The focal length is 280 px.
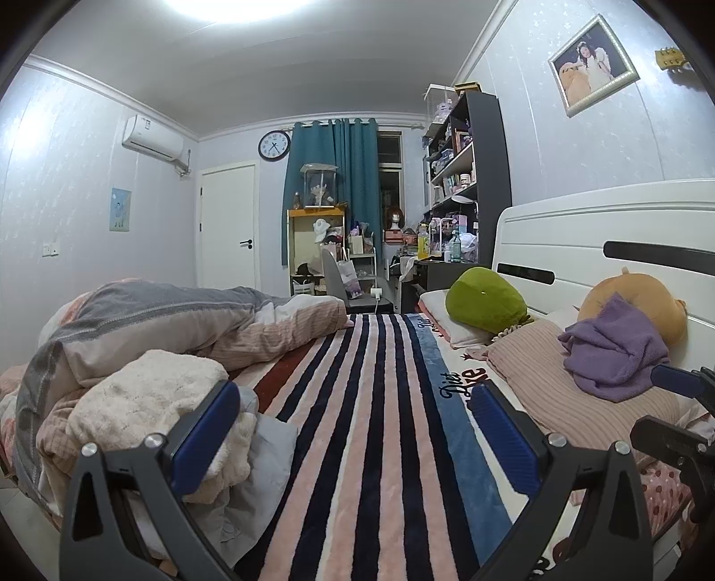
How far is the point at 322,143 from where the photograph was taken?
9.236 ft

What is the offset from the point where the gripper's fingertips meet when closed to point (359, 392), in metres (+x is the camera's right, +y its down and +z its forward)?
(0.009, 0.202, 0.564)

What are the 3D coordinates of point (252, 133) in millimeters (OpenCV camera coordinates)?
(-1344, -2178, 2877)

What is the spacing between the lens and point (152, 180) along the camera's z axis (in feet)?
7.080

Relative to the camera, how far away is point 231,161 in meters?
2.948

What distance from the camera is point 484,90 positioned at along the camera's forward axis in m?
1.484

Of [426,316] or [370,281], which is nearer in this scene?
[426,316]

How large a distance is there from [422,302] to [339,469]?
1280 mm

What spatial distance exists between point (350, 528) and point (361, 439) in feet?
0.716

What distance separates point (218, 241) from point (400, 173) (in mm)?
2428

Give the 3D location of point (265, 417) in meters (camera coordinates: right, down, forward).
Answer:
(-0.176, 0.224, 0.478)

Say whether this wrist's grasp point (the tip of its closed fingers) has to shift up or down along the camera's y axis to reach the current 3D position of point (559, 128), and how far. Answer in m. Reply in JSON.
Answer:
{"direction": "up", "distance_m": 0.886}

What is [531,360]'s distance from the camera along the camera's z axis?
625mm

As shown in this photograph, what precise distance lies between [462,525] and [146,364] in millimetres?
501

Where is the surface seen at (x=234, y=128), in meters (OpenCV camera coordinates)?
(-1.599, -2.289, 2.823)

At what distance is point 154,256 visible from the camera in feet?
7.809

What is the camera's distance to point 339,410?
0.606 meters

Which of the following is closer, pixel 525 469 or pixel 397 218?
pixel 525 469

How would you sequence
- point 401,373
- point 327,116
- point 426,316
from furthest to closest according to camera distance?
point 327,116 → point 426,316 → point 401,373

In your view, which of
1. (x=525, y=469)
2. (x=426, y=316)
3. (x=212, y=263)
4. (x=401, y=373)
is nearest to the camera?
(x=525, y=469)

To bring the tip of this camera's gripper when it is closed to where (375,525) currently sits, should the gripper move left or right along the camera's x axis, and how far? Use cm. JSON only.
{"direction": "right", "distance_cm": 2.6}

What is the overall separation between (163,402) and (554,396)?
0.702 meters

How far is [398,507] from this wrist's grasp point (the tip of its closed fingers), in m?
0.332

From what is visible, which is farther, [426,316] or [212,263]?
[212,263]

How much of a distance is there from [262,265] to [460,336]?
8.985 ft

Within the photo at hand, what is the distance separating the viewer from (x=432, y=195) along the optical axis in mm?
2564

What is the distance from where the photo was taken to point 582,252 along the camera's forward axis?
0.746 metres
